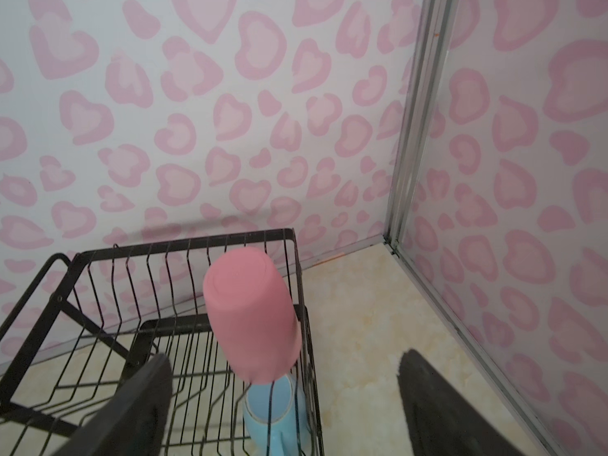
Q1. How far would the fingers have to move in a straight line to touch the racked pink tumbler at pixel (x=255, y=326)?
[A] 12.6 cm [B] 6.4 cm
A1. A

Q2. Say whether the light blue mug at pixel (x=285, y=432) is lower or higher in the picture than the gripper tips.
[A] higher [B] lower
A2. B

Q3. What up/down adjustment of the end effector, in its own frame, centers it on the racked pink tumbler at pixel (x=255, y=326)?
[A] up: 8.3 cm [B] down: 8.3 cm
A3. B

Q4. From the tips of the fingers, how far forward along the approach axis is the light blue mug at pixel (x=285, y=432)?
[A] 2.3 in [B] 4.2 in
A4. B

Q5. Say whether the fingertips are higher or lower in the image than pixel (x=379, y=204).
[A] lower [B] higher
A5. A

